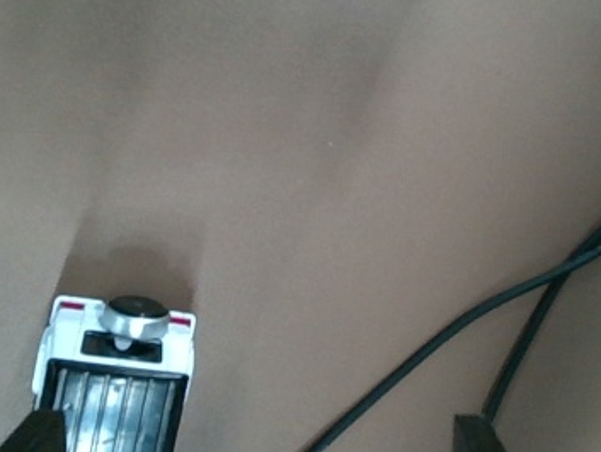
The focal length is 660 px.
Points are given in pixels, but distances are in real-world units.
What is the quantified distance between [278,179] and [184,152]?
36 millimetres

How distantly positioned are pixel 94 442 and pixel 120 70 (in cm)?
12.6

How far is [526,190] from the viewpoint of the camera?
0.275 m

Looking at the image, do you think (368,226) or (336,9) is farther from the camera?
(368,226)

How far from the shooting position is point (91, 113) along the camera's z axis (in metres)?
0.225

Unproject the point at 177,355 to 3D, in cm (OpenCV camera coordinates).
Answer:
(-4.3, 4.5, 23.5)

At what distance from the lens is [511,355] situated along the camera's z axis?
29.7cm

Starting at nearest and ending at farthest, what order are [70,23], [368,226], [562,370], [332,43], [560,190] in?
[70,23]
[332,43]
[368,226]
[560,190]
[562,370]

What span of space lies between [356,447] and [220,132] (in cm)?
14.8

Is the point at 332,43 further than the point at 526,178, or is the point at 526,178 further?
the point at 526,178

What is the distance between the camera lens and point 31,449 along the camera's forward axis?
0.442 ft

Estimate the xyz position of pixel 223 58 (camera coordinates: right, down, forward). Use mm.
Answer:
(-27, -59, 231)

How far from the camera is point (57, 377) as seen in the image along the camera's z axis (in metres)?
0.219

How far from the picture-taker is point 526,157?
27.0 centimetres

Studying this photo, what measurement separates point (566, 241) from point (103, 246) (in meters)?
0.195

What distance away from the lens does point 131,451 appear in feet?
0.758

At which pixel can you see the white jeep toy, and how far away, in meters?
(114,434), 0.228 meters

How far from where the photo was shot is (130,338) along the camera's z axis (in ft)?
0.752
